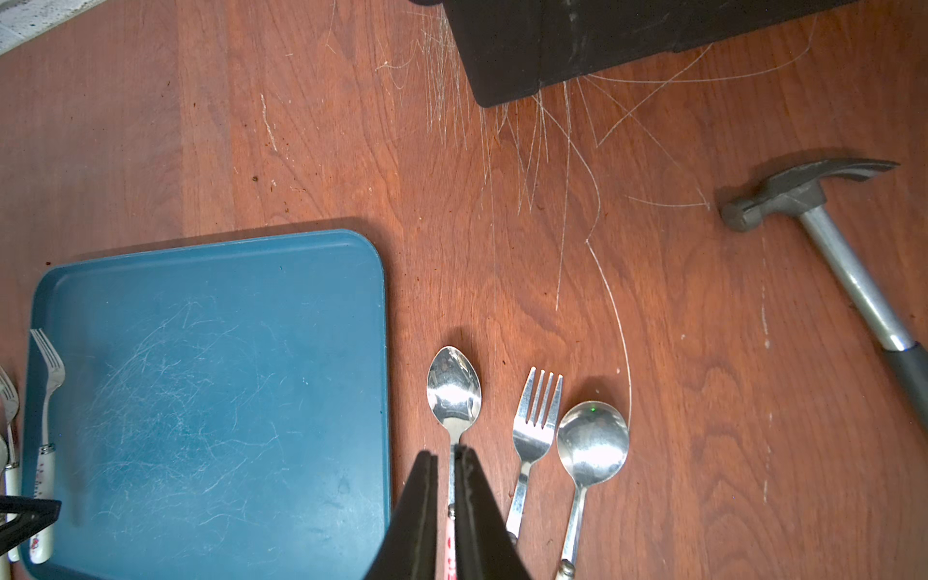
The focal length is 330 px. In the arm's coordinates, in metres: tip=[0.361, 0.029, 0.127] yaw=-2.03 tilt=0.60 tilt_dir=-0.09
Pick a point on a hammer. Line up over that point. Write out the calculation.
Hammer: at (827, 235)
Spot straight below the gripper: (496, 390)
Error right in the picture ≈ 0.162 m
Error up in the picture ≈ 0.081 m
Picture right, in the arm's axes = (cos(yaw), sin(yaw)) = (cos(-2.03), sin(-2.03)) = (-0.443, -0.896)
Picture up, in the arm's axes = (-sin(yaw), cos(yaw)) = (0.896, -0.443)
Move = error right × picture right + error up × picture up = 0.162 × (-0.443, -0.896) + 0.081 × (0.896, -0.443) = (0.001, -0.181) m
Goal = tip + move = (0.361, 0.029) + (0.001, -0.181) = (0.362, -0.152) m
Length of the move = √(0.001² + (-0.181)²) = 0.181 m
Already lined up (within 0.02 m)? 0.181 ≥ 0.02, so no
